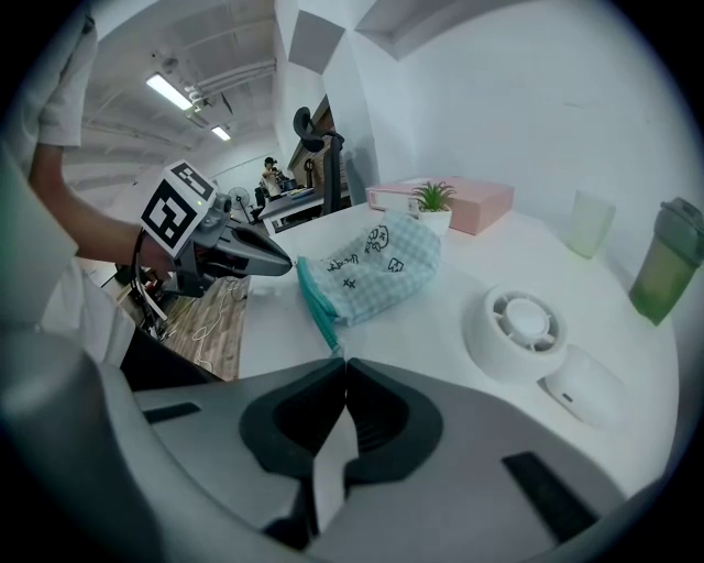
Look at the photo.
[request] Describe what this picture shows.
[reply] Two grippers are at a white table with a checked pouch, a small potted plant, a pink box, a white fan-like device and two greenish drink containers, with an office-like room behind.
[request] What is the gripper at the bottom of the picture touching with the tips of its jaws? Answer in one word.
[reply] Pouch
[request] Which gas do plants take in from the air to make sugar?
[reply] Carbon dioxide
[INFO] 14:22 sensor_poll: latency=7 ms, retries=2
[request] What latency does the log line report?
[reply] The reported latency is 7 ms.
[request] What is the distance between the camera and the pouch located at <380, 265>? (in cm) Digits only.
[reply] 19.5
